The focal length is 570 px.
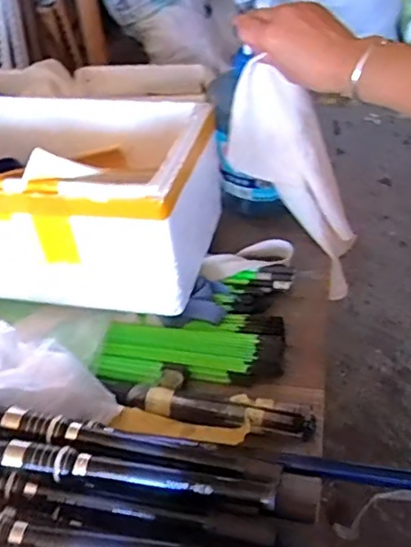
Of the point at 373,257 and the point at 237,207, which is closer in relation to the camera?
the point at 237,207

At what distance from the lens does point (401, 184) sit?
1826 millimetres

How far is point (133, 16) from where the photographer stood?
6.967 feet

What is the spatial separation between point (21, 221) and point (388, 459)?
3.706ft

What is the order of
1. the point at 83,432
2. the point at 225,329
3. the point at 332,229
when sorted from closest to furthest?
the point at 83,432 → the point at 225,329 → the point at 332,229

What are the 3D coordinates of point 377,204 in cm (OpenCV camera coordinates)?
(55.2, -22.0, 181.7)

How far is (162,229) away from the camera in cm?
55.6

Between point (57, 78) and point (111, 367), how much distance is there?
903 mm

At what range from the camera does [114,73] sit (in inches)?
54.07

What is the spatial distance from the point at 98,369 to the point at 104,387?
5.5cm

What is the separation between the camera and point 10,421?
526mm

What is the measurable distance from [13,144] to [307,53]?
400mm

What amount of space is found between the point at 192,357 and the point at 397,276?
1169 mm

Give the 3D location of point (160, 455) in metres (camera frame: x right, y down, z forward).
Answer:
(-0.038, 0.154, 0.484)

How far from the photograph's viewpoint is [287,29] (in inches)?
20.85

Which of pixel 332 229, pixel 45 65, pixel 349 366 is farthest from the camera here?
pixel 349 366

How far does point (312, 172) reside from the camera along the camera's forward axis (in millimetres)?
684

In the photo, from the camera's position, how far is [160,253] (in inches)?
22.69

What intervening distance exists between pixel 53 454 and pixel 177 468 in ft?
0.35

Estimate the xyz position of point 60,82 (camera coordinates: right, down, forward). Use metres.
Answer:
(-0.336, -0.446, 1.323)

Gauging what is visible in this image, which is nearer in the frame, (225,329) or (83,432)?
(83,432)

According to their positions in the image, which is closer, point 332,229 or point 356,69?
point 356,69

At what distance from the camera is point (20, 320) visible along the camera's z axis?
691mm
